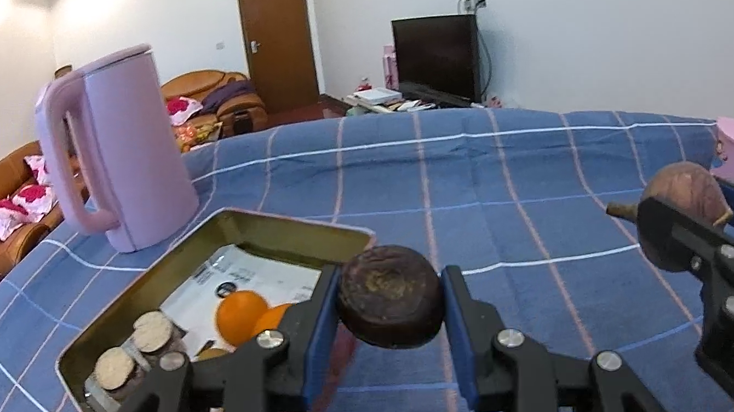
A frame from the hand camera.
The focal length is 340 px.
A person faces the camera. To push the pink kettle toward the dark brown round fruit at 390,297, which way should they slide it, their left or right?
left
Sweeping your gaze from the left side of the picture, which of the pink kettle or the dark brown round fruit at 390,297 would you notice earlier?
the pink kettle
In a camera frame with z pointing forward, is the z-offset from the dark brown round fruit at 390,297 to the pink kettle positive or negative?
positive
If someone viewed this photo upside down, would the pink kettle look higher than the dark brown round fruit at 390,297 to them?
no
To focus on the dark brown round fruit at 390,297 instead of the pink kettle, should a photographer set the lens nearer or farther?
nearer
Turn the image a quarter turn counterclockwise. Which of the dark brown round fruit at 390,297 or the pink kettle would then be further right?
the dark brown round fruit
